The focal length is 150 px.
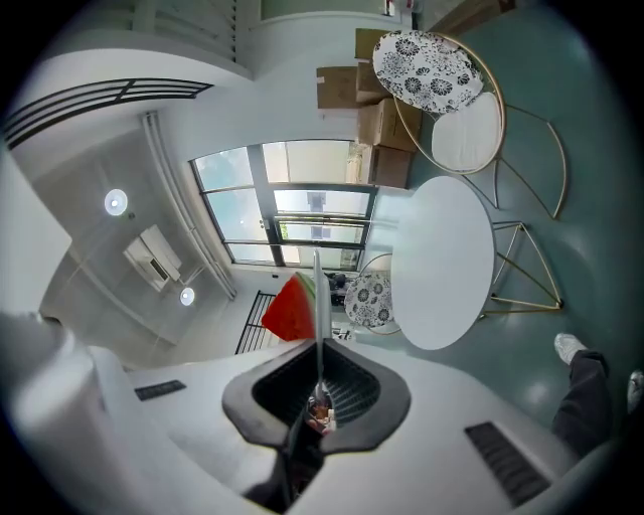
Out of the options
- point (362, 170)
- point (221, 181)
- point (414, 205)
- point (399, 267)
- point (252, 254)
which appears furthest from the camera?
point (252, 254)

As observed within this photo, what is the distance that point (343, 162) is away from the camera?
8.703 ft

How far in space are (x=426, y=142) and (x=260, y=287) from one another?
18.076ft

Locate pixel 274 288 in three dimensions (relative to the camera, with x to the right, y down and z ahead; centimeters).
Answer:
(-164.4, 84.0, 503.6)

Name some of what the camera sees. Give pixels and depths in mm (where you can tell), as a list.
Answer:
- plate (316,293)
- watermelon (291,308): 135 mm
- table (443,263): 312 mm

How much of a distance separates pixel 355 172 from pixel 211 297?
5.817 m

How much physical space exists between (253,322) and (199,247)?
274.9 cm

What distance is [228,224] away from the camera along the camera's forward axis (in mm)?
3841

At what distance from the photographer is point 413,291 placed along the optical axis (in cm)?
44.7

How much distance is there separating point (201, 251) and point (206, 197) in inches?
59.13

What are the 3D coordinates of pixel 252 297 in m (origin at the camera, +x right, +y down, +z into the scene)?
(-2.480, 1.187, 5.040)

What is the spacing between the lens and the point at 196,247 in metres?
3.460

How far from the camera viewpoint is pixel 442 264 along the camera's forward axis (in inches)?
12.46

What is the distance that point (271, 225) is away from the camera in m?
3.764

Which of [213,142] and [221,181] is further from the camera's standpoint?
[221,181]

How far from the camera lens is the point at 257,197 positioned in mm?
3246

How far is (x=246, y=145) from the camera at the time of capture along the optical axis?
2.265 metres

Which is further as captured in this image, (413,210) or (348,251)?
(348,251)
